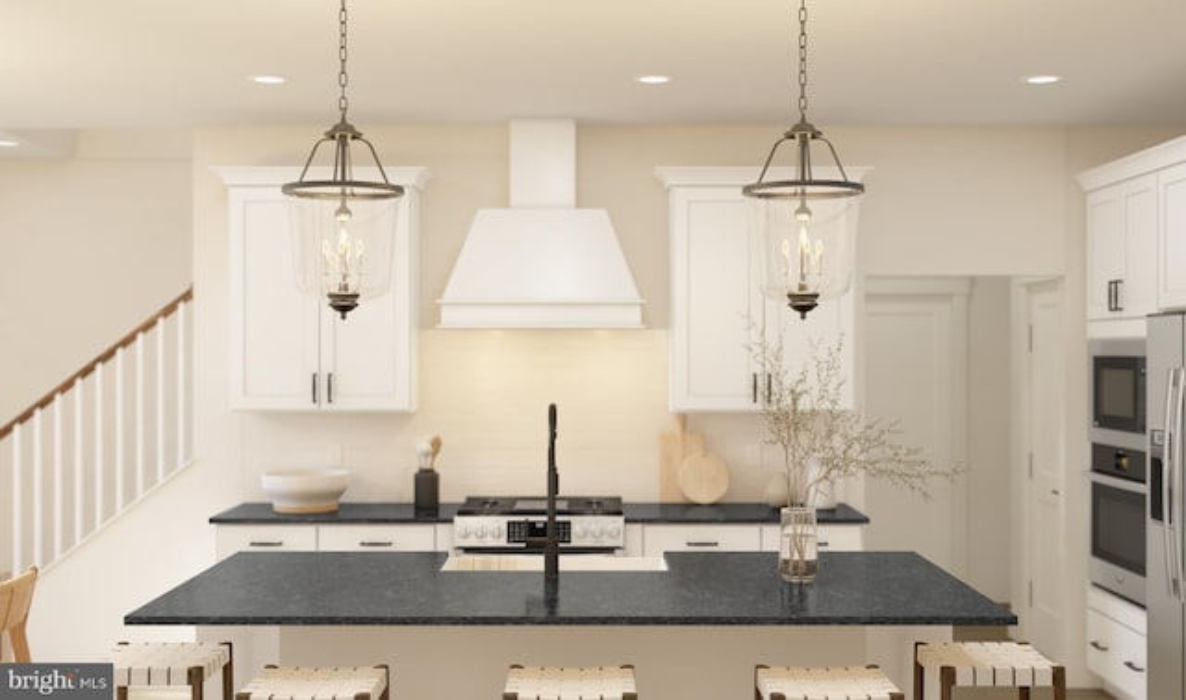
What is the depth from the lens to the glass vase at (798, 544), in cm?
407.8
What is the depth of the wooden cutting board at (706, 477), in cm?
635.5
